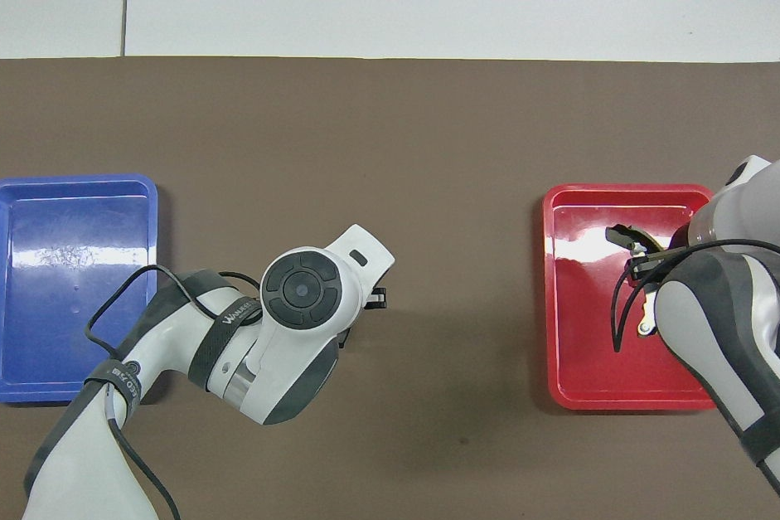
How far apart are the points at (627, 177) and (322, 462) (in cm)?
63.7
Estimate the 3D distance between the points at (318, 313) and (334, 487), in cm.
43.5
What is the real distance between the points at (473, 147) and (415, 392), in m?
0.390
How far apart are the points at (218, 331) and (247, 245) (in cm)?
37.4
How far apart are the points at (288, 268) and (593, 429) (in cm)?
58.0
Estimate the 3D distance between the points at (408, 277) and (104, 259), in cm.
46.2
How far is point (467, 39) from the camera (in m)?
0.911
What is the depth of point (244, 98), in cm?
89.2
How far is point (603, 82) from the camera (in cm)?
89.6
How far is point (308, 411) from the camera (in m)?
0.841
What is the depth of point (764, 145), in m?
0.886
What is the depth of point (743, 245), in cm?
52.1
